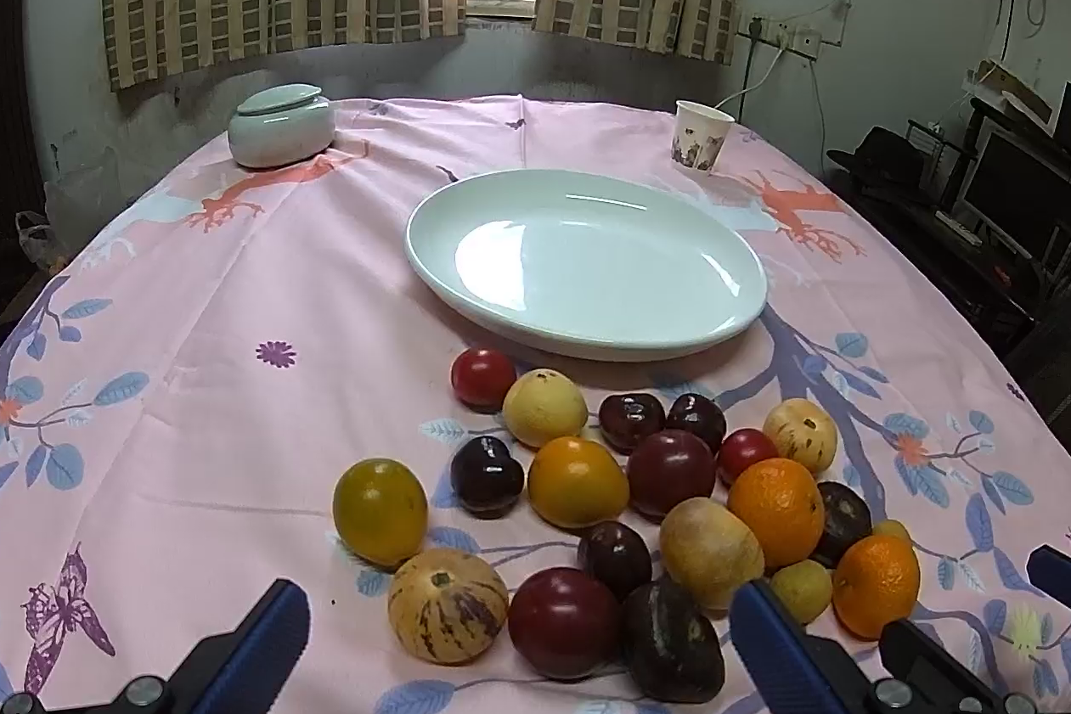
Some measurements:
If the paper cup is towed to the right on screen, is it being pulled toward the tan striped melon-like fruit @ column 448, row 605?
Answer: no
Numbering the items starting from the image's left edge, which gets number 1, the paper cup or the tan striped melon-like fruit @ column 448, row 605?
Answer: the tan striped melon-like fruit
